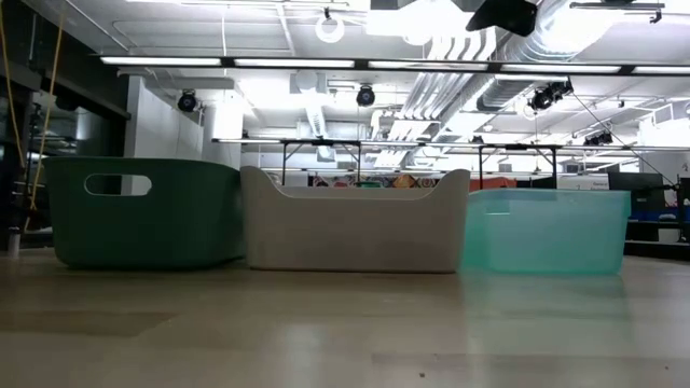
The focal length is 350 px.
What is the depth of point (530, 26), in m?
0.44
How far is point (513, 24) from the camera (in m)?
0.46
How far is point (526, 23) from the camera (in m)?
0.43
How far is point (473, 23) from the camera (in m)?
0.41
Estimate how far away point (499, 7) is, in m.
0.41
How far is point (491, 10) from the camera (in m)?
0.41
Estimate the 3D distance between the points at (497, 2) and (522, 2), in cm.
2.7
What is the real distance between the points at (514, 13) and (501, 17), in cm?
1.7
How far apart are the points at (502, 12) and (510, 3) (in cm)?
1.7
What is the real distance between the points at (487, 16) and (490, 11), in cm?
1.0
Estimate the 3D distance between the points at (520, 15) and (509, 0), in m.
0.02
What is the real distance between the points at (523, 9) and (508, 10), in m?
0.02
